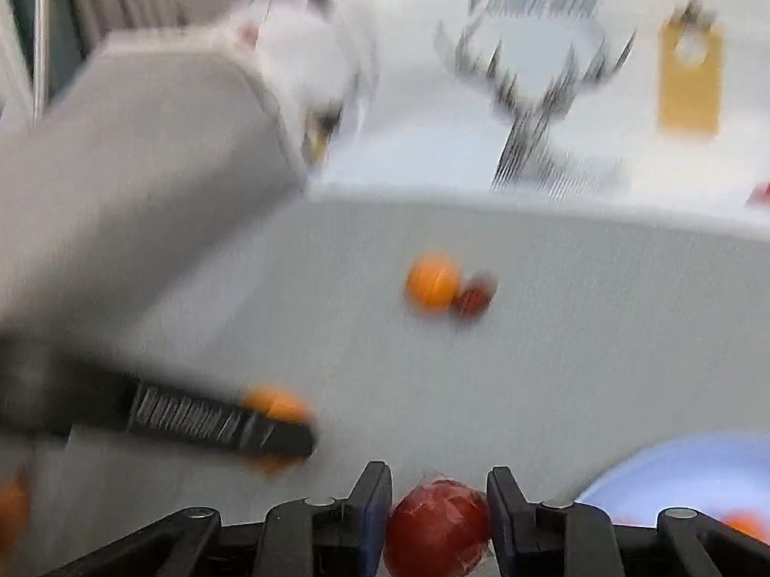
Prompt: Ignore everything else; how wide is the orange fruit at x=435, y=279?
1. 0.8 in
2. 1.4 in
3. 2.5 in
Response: 2

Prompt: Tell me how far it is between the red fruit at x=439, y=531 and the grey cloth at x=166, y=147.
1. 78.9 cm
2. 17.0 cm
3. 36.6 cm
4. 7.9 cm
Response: 3

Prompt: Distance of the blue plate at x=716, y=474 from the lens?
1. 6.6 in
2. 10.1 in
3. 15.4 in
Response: 2

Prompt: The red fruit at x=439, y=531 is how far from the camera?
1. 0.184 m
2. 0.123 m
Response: 2

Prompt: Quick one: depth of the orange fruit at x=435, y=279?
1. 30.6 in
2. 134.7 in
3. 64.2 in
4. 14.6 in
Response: 4

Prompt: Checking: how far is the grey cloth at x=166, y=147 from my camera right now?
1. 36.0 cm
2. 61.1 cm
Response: 1

